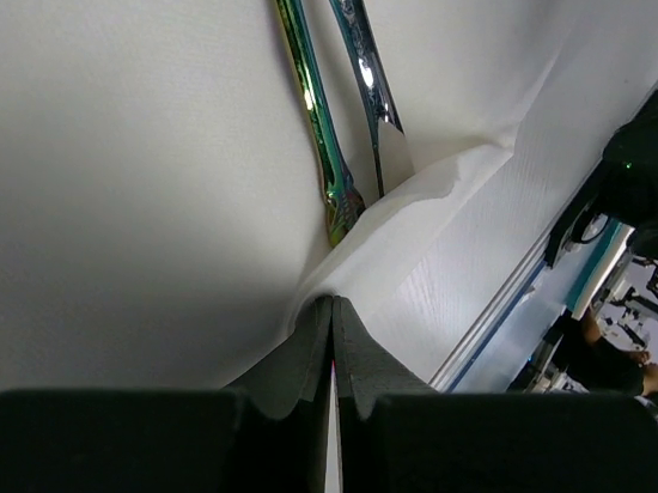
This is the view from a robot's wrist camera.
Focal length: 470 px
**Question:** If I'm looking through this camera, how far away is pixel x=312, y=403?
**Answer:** 6.8 cm

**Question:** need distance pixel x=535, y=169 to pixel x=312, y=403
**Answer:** 24.7 cm

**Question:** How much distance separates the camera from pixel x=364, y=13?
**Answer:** 9.6 cm

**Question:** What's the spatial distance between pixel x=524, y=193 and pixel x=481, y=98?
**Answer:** 13.6 cm

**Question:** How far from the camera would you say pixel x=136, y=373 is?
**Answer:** 10.3 cm

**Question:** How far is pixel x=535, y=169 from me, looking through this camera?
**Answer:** 27.1 cm

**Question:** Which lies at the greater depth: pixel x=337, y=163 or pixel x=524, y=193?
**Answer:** Pixel x=524, y=193

